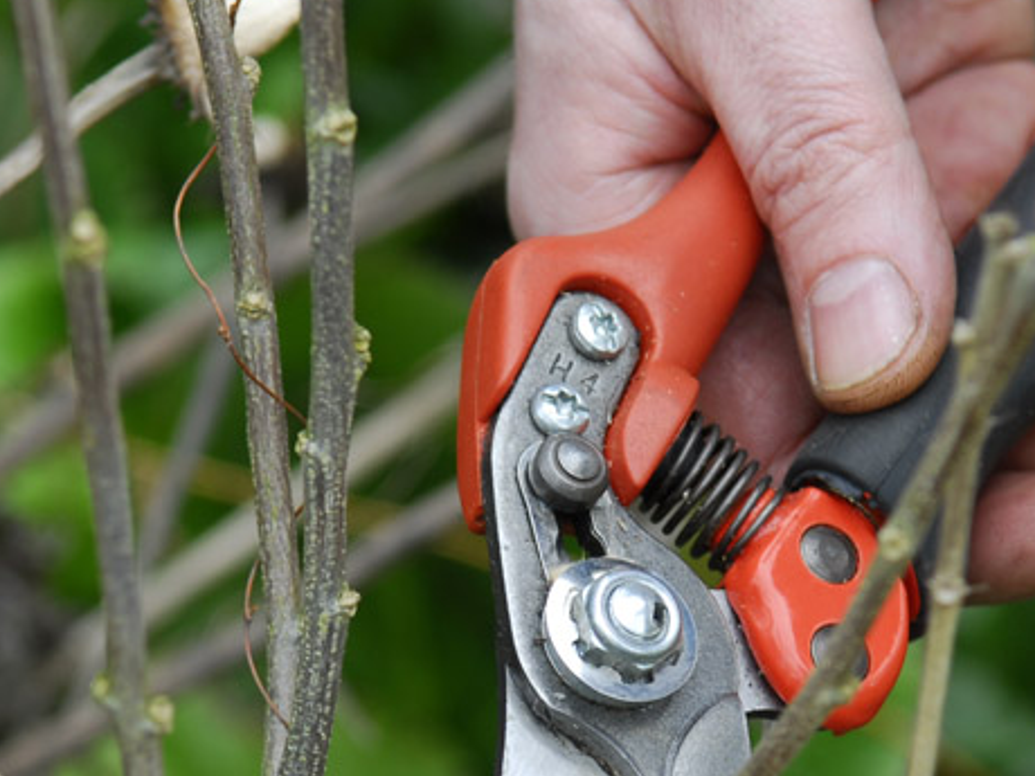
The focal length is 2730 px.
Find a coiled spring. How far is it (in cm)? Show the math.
Pixel: (707, 493)
Edges: (680, 428), (736, 558)
Apparent size = √((736 - 680)² + (558 - 428)²) = 142 px
Actual size ≈ 2.2 cm
Depth = focal length · actual size / apparent size = 2730 · 2.2 / 142 = 42.3 cm
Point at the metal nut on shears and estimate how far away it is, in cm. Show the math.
Pixel: (617, 630)
Edges: (556, 579), (682, 684)
Apparent size = √((682 - 556)² + (684 - 579)²) = 164 px
Actual size ≈ 2.3 cm
Depth = focal length · actual size / apparent size = 2730 · 2.3 / 164 = 38.3 cm
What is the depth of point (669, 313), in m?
0.417
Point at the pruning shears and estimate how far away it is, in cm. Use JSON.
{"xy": [631, 579], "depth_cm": 38.9}
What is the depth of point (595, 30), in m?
0.445
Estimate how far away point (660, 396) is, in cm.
41.1
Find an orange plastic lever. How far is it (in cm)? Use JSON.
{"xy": [653, 273], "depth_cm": 41.6}
